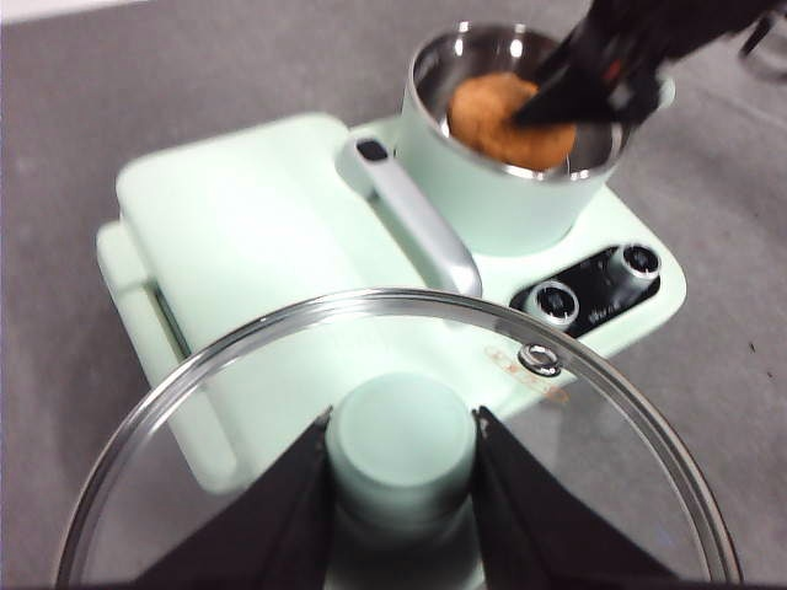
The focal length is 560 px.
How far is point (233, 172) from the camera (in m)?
0.37
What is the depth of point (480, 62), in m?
0.42
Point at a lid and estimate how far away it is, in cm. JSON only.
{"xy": [272, 375], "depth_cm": 18.1}
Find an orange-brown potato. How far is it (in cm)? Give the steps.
Pixel: (485, 101)
Edge pixels: (455, 92), (570, 149)
Size in pixels = √((570 - 455)² + (149 - 92)²) = 128 px
Physical size ≈ 8.9 cm
Depth = focal length · physical size / size in pixels = 560 · 8.9 / 128 = 38.9 cm
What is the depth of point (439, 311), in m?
0.19
